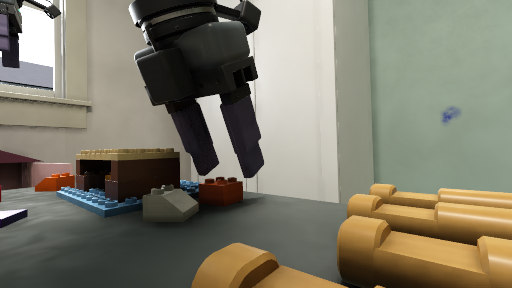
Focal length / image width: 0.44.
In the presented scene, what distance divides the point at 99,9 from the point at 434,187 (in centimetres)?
223.2

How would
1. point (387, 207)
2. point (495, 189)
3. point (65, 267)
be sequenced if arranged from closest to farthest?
point (65, 267), point (387, 207), point (495, 189)

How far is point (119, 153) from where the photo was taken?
21.3 cm

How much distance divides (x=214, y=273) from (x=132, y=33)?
78.37 inches

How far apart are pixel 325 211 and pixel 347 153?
92.8 cm

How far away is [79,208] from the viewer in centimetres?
22.2

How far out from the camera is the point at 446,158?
1191 millimetres

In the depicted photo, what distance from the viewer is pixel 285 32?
112.3 cm

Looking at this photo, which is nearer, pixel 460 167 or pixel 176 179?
pixel 176 179

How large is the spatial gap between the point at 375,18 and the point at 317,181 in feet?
3.548

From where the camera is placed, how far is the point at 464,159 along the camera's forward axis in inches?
45.18

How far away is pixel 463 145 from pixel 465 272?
4.751 feet

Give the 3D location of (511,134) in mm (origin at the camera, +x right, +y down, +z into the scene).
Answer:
(1140, -42, 1048)

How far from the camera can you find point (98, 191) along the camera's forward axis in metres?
0.258

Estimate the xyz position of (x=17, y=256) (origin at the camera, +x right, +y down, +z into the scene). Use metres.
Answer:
(-0.122, 0.058, 0.121)

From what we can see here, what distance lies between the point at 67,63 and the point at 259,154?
1.630 meters

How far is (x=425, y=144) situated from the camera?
4.086 feet

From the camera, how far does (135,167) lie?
0.223 m

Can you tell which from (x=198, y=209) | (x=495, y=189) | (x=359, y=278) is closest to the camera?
(x=359, y=278)

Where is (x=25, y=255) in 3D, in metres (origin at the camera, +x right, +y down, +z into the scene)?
(-0.119, 0.058, 0.122)

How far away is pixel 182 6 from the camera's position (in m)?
0.170

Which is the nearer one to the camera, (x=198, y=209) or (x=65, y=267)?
(x=65, y=267)

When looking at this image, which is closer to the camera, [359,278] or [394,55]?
[359,278]
